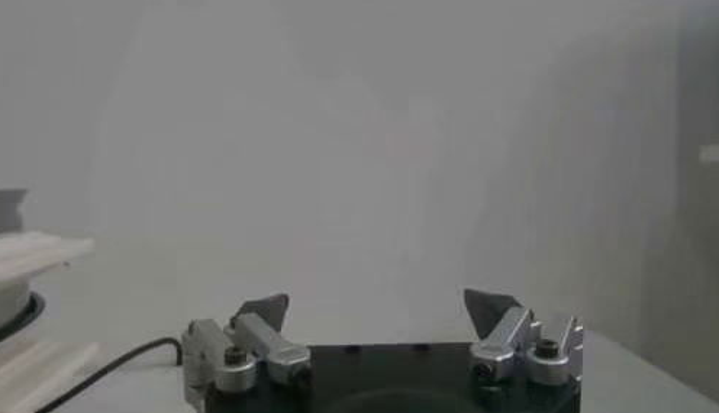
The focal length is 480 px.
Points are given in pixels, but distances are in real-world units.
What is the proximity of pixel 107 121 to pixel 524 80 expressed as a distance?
50.1 cm

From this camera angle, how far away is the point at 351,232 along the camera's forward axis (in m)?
0.588

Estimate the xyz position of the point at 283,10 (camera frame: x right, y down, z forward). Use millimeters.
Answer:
(-89, -229, 556)

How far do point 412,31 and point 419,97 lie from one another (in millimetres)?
80

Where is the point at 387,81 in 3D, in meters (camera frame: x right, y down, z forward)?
(0.035, -0.151, 0.578)

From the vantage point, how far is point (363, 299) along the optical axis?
23.47 inches

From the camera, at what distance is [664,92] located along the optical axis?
61.4cm

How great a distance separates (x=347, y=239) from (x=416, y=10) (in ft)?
0.953

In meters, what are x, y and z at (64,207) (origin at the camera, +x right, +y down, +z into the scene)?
(-0.338, 0.002, 0.548)

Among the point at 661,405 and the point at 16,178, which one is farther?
the point at 16,178

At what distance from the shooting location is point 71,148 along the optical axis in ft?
1.783

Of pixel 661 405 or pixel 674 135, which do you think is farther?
pixel 674 135

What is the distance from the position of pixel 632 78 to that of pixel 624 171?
12.0 centimetres

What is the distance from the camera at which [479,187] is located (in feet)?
1.973

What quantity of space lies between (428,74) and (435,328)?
31.9 cm

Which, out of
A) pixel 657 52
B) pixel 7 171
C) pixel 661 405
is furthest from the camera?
pixel 657 52

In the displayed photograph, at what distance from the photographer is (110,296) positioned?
1.840 feet

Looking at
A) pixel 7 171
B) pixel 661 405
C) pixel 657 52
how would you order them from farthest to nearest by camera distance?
pixel 657 52 → pixel 7 171 → pixel 661 405

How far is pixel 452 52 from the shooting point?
58.3 cm

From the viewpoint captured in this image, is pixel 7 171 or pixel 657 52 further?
pixel 657 52

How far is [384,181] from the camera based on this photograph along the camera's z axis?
0.588 meters

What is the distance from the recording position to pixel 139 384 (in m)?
0.516

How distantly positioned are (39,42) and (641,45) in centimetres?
72.5
